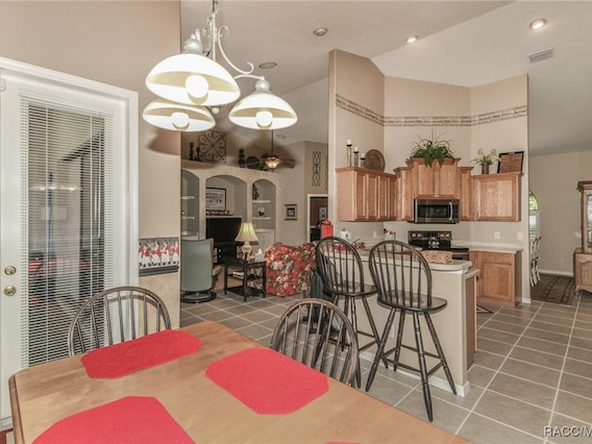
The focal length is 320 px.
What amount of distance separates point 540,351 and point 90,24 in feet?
16.5

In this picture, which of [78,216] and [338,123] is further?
[338,123]

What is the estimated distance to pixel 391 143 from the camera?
554 cm

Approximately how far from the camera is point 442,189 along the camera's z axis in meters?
5.31

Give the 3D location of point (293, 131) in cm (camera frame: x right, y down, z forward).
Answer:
(-7, -243, 873)

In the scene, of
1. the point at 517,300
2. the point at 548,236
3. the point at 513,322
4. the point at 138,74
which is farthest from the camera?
the point at 548,236

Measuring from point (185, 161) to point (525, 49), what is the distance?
6.61 meters

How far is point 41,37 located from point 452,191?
536cm

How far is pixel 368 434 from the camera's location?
3.21 ft

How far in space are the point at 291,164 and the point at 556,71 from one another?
5.86 m

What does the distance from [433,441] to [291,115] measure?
1501 mm

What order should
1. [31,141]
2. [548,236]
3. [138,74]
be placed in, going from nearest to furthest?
[31,141] < [138,74] < [548,236]

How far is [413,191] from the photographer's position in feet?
17.4

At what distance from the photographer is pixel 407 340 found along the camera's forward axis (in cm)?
299

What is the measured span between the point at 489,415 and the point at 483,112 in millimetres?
4936

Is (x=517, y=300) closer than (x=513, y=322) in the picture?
No

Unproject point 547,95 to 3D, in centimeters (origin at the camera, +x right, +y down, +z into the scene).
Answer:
(423, -213, 555)

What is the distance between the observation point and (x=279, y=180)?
9.70 metres

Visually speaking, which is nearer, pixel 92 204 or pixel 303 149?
pixel 92 204

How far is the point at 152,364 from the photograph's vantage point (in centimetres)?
140

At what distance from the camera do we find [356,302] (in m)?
3.44

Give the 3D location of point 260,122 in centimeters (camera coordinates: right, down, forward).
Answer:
(-20, -54, 175)

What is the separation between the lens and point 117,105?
262 cm
